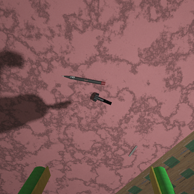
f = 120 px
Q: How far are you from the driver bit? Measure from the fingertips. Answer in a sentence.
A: It measures 341mm.
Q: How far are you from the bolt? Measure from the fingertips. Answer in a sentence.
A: It measures 233mm.
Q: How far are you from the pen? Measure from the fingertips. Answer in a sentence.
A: It measures 245mm.
